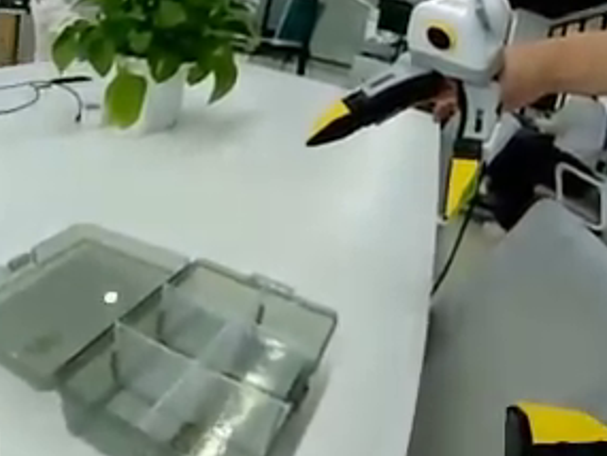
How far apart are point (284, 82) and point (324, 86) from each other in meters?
0.236

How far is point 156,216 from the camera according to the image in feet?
1.535

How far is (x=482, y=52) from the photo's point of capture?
1.048 feet

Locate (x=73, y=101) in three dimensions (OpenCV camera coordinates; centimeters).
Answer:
(-46.7, -26.2, 80.9)

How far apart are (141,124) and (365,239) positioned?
1.382 ft

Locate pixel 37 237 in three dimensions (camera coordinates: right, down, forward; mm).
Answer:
(-249, 10, 370)

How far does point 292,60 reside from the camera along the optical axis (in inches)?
85.38

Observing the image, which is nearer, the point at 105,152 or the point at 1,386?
the point at 1,386

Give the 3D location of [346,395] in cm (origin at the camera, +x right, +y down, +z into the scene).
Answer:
(3.2, 11.8, 30.4)

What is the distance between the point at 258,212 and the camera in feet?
1.768

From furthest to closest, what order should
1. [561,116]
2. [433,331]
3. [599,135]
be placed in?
[561,116] → [599,135] → [433,331]

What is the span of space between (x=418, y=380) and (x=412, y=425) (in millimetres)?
50

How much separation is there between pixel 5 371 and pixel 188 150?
1.650 feet

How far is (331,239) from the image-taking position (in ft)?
1.696

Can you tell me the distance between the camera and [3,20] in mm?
3267

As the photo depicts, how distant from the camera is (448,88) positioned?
0.372 m

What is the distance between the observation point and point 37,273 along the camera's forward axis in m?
0.293

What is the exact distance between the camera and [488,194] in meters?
2.780

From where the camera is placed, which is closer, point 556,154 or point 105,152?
point 105,152

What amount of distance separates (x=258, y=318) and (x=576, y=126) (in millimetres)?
2521

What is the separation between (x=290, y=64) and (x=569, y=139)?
5.319 feet

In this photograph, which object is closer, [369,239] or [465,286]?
[465,286]

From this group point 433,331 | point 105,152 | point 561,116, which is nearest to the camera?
point 433,331
